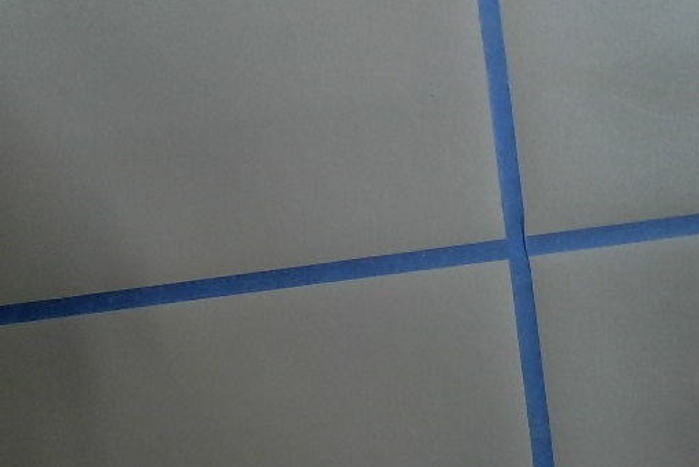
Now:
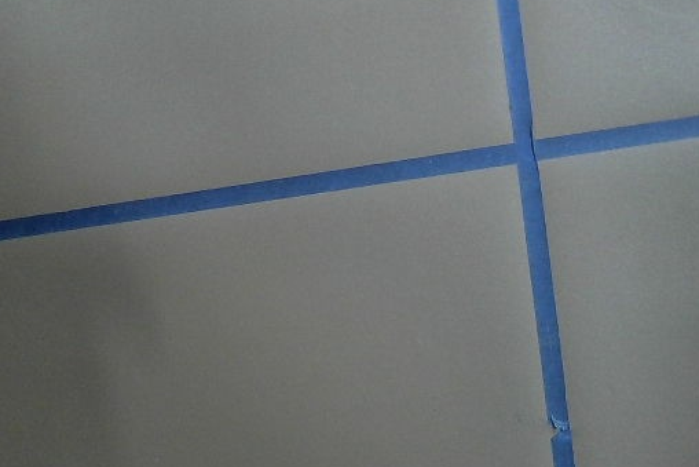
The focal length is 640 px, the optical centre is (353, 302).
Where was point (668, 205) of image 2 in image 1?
[656, 302]
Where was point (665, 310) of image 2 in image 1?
[653, 404]
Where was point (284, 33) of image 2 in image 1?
[279, 127]
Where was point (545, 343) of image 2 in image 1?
[536, 435]
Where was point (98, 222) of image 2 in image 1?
[94, 310]
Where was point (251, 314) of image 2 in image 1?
[245, 403]
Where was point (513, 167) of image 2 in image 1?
[505, 262]
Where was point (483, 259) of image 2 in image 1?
[475, 352]
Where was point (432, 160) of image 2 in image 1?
[425, 254]
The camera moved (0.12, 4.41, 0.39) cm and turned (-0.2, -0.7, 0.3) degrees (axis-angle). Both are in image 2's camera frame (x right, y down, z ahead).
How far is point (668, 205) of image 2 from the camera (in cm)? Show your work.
Match in image 1: (656, 302)
Lens distortion: small
Corrected for the turn = (656, 302) rotated by (0.2, 0.7, -0.3) degrees = (666, 298)
Shift in y = 298 - 205 = 93 px
Pixels from centre = 298 - 302 = -4 px
Depth = (focal length * move down - pixels from centre * move ahead) / shift = (640 * 4.41 - (-4) * 0.39) / 93 = (2822.4 - (-1.56)) / 93 = 2823.96 / 93 = 30.4 cm
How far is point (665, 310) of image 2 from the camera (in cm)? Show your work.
Match in image 1: (653, 404)
Lens distortion: small
Corrected for the turn = (653, 404) rotated by (0.2, 0.7, -0.3) degrees = (663, 401)
Shift in y = 401 - 310 = 91 px
Pixels from centre = 401 - 302 = 99 px
Depth = (focal length * move down - pixels from centre * move ahead) / shift = (640 * 4.41 - 99 * 0.39) / 91 = (2822.4 - 38.61) / 91 = 2783.79 / 91 = 30.6 cm
